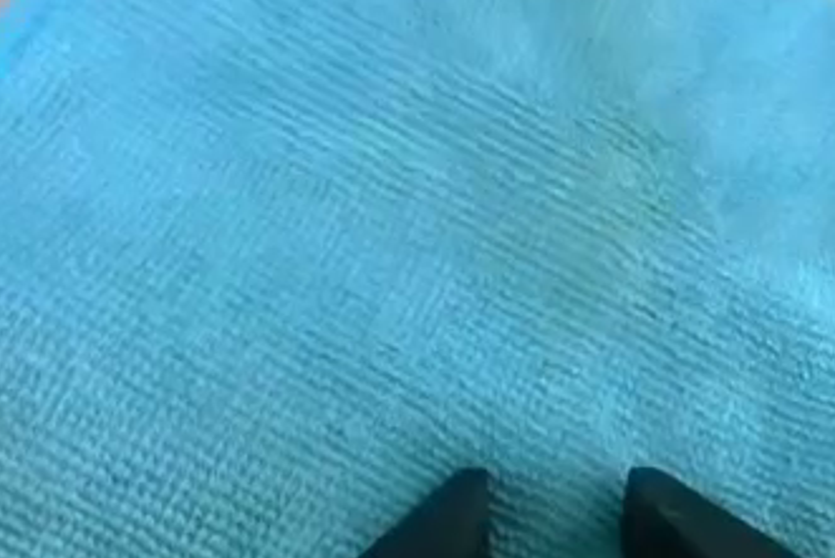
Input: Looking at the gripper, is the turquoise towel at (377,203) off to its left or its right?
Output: Left
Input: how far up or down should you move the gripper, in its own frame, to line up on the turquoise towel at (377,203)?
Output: Up by 37 mm
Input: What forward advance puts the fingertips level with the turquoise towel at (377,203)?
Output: Approximately 33 mm
